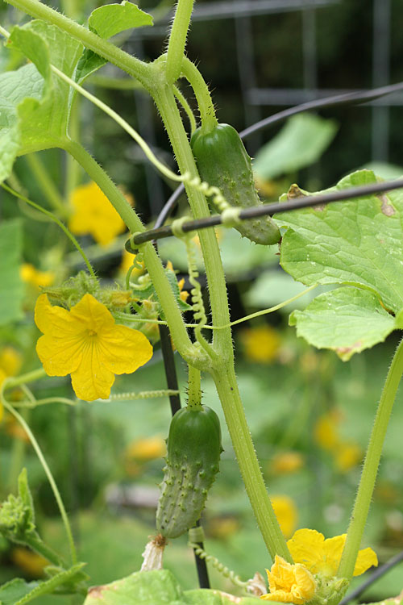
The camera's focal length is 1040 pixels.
From the lens, the young cucumber near (189, 469) is about 16.5 inches away.
Along the camera's viewing axis, the point at (207, 113) is 16.5 inches out.
The segment joining the point at (336, 271) and the point at (207, 113) has a length of 3.5 inches.
Measured point to point, the point at (176, 480) and the young cucumber near (189, 469) are 0.3 inches apart.
The estimated depth of the point at (336, 271) from the camera is 17.7 inches.
The point at (401, 364) has a depth from the camera of 16.5 inches.
The picture puts the point at (176, 480) at a depth of 16.7 inches.
